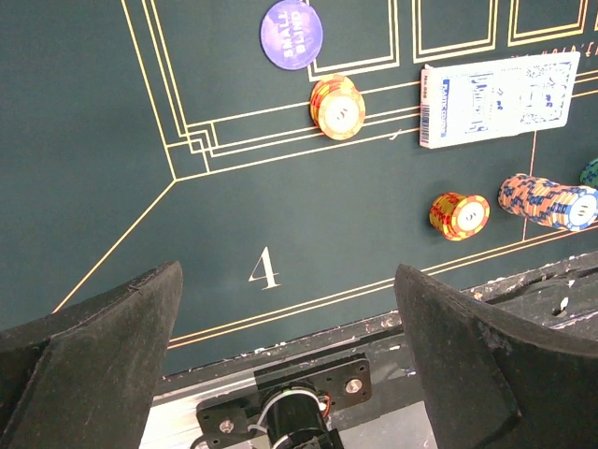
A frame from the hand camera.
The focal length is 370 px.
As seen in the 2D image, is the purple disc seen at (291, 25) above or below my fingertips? above
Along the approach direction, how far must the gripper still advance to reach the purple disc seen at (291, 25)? 207 mm
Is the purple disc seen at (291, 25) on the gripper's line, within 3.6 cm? yep
